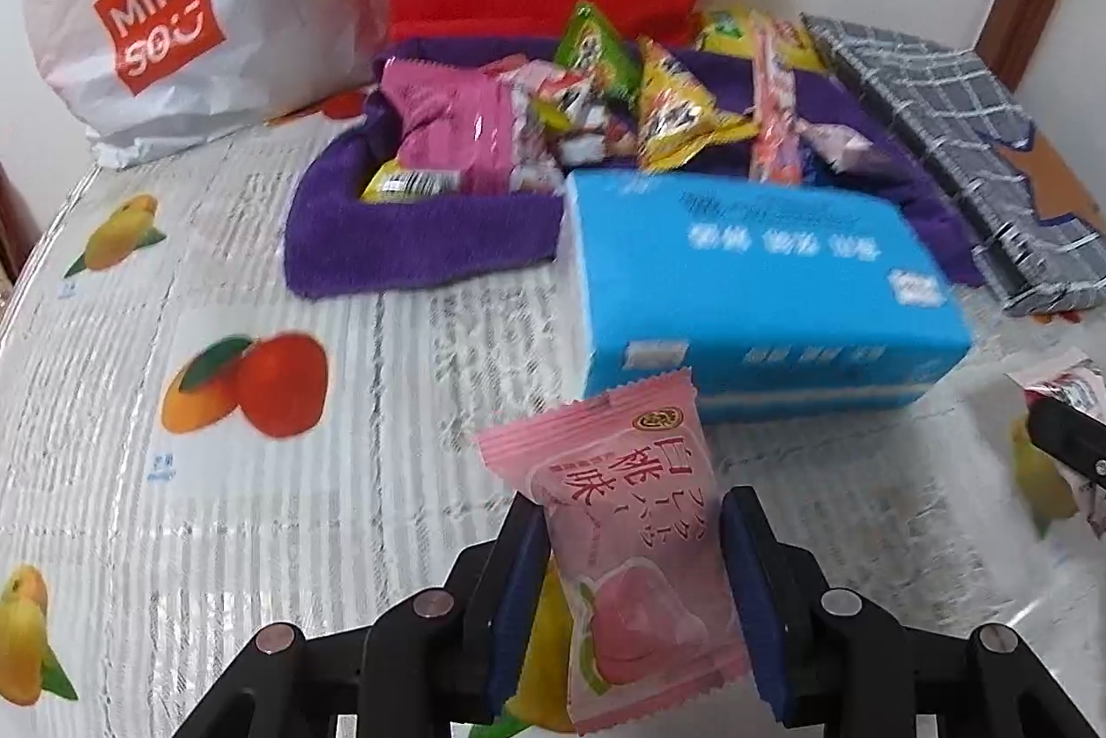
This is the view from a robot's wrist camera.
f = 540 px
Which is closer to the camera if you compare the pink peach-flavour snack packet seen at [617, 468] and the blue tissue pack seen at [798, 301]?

That's the pink peach-flavour snack packet.

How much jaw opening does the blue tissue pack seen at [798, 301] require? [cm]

Approximately 9.1 centimeters.

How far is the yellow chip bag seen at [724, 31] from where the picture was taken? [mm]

It's 380 millimeters away.

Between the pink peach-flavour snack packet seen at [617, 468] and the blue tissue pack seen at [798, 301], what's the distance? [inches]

That's roughly 3.6 inches.

